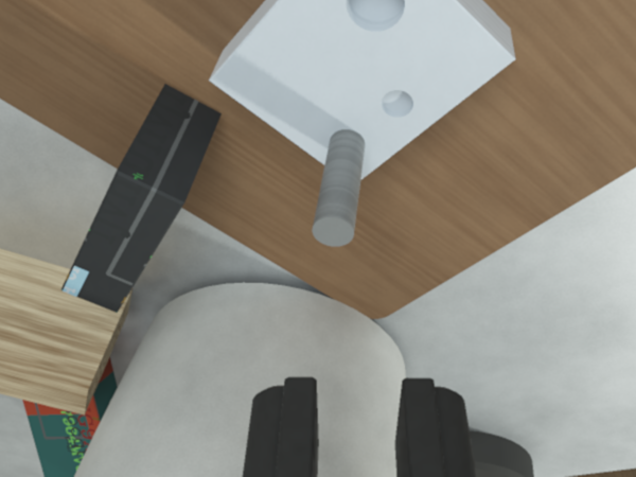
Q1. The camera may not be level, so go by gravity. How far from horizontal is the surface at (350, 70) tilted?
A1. 0°

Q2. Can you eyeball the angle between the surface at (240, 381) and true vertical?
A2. 4°

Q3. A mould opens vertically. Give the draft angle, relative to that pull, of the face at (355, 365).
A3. 5°

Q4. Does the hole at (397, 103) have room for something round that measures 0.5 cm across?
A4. yes

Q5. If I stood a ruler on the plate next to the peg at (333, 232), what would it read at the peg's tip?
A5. 4.2 cm

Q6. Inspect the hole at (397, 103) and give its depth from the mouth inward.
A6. 0.3 cm

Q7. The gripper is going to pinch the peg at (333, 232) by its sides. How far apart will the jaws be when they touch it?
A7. 1.2 cm

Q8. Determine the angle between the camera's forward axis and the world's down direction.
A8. 47°

